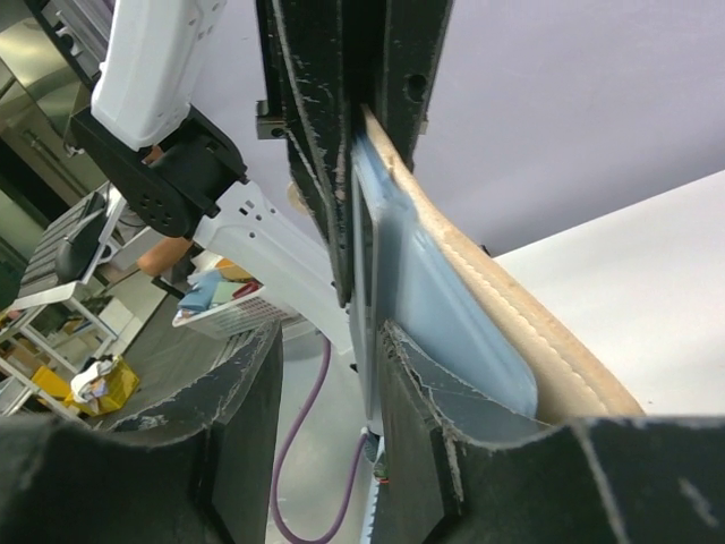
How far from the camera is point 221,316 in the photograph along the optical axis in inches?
37.53

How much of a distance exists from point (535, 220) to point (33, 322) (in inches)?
179.73

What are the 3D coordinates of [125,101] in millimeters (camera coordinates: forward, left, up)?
(351, 175, 126)

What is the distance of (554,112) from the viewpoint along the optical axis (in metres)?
0.629

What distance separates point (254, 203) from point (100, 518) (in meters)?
0.410

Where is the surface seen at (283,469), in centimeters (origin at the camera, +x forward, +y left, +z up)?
(63.0, 10.3, -25.7)

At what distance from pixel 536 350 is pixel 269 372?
5.6 centimetres

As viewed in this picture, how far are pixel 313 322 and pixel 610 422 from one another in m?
0.432

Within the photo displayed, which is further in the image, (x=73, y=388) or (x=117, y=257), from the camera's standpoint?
(x=73, y=388)

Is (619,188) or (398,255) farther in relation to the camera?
(619,188)

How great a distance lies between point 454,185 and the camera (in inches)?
28.13

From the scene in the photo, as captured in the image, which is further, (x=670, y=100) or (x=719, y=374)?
(x=670, y=100)

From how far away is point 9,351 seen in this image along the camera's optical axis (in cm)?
383.4

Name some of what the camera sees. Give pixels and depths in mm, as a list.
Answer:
- card holder (445, 306): 112 mm

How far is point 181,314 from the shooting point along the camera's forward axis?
995 mm

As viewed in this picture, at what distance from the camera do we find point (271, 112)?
22.0 cm

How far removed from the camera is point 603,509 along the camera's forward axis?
0.032m

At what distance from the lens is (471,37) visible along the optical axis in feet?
1.944
